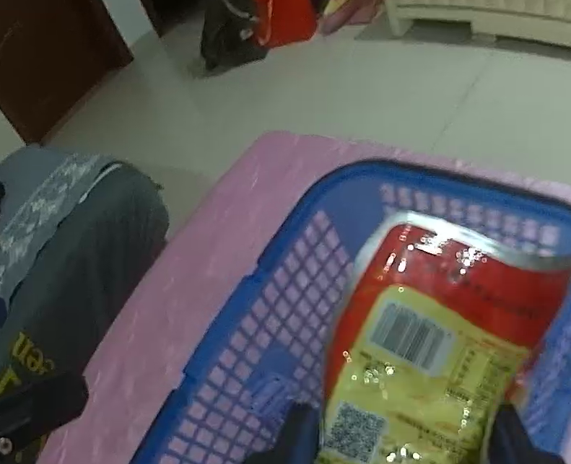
**Question:** What is the distance between the camera and pixel (353,410), in centimeters? Number only.
**Answer:** 10.1

**Question:** please estimate depth for the basket at (228,360)
(in centimeters) Number only.
**Answer:** 23.0

**Question:** As seen in the photo, which lies farther from the camera: pixel (213,268) or pixel (203,362)?
**Answer:** pixel (213,268)

